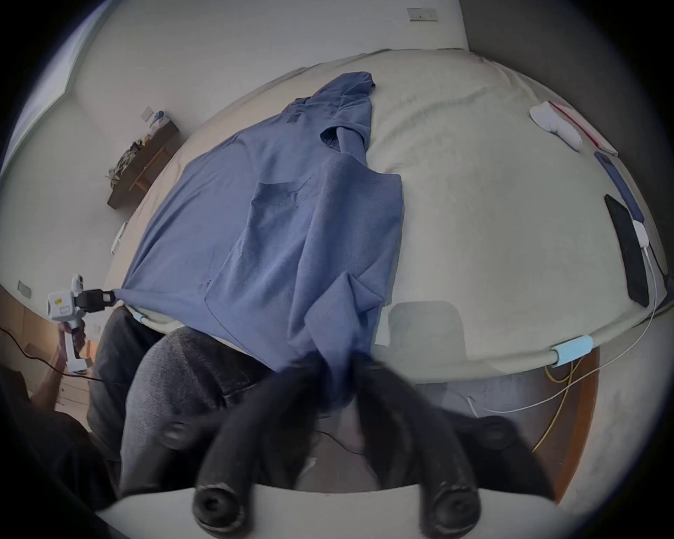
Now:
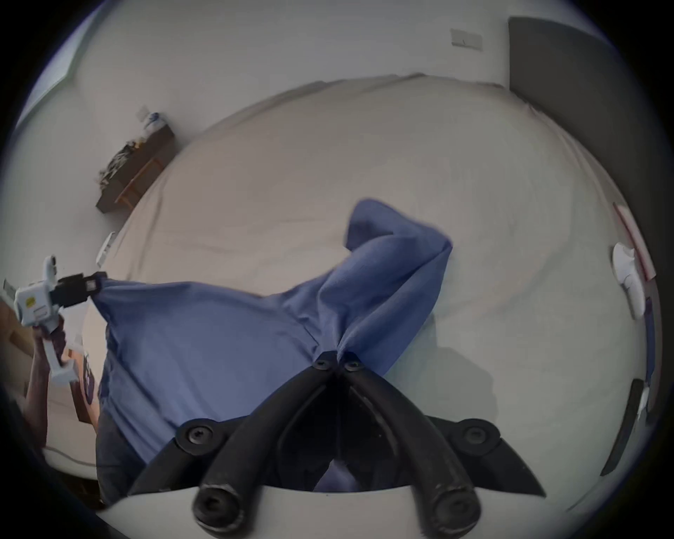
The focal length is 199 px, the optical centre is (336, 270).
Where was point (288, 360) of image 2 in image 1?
[269, 162]
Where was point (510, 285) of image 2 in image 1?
[403, 115]
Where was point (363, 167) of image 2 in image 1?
hidden
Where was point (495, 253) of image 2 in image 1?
[394, 108]
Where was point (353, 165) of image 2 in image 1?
hidden
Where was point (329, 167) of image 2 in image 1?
hidden
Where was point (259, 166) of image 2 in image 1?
[256, 117]
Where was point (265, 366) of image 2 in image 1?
[256, 171]
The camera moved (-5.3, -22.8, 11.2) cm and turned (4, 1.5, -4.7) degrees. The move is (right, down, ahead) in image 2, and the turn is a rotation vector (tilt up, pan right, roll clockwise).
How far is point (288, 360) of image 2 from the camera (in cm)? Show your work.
In image 1: (269, 162)
Lens distortion: too large to triangulate
Depth ~ 15.7 cm
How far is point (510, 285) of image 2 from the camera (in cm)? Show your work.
In image 1: (403, 115)
Lens distortion: too large to triangulate
Depth ~ 14.5 cm
